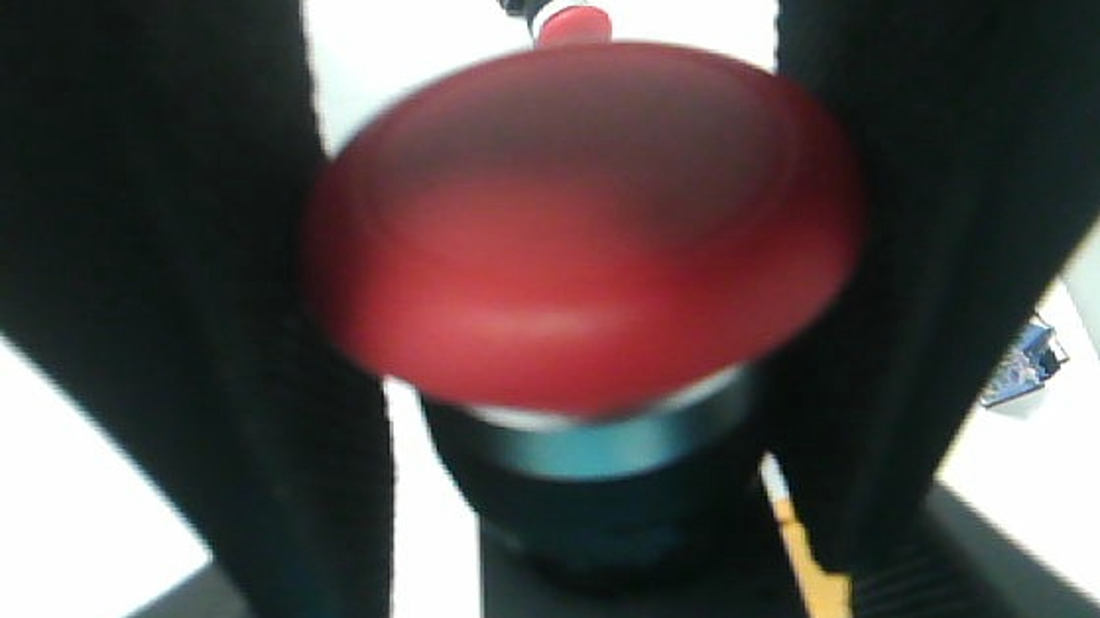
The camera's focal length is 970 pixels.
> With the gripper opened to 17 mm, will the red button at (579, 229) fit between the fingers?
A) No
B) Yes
A
